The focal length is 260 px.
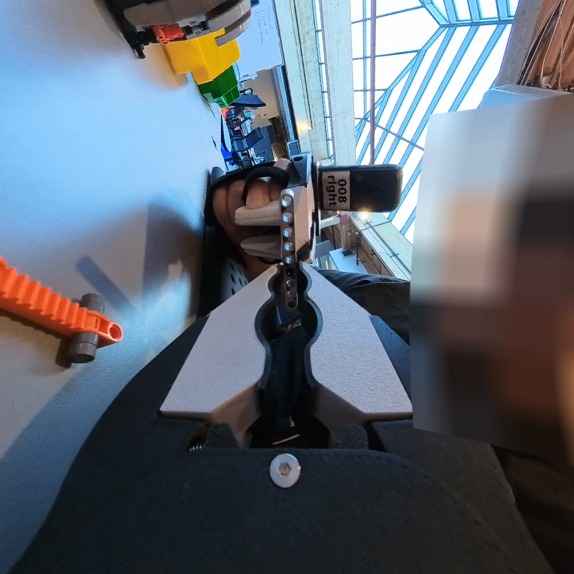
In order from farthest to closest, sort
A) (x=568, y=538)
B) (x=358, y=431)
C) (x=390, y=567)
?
(x=568, y=538), (x=358, y=431), (x=390, y=567)

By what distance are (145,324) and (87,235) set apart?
48mm

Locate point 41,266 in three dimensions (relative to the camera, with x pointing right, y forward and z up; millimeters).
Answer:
(-80, 87, 6)

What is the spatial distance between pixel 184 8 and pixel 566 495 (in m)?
0.530

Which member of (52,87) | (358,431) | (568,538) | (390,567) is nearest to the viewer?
(390,567)

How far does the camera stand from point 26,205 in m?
0.089

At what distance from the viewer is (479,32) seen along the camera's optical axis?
418.2cm

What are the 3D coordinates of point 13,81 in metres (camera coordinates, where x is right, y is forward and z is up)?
(-0.101, 0.100, 0.076)

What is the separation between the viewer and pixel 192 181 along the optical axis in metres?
0.309

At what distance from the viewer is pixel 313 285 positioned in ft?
0.369

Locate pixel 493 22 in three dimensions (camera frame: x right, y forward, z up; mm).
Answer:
(3160, 3926, 4023)

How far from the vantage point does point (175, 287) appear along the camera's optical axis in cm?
17.9

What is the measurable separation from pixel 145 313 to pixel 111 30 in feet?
0.778

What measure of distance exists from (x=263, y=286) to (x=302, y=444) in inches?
8.58

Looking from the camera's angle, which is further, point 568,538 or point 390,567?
point 568,538

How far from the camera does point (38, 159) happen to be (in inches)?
3.92

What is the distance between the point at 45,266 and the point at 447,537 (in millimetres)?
126

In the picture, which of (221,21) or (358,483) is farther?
(221,21)

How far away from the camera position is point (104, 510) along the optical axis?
45mm

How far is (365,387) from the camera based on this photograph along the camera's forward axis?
6.9 centimetres

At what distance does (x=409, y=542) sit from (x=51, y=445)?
0.091 meters

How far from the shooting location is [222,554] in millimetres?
40

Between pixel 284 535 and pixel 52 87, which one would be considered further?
pixel 52 87
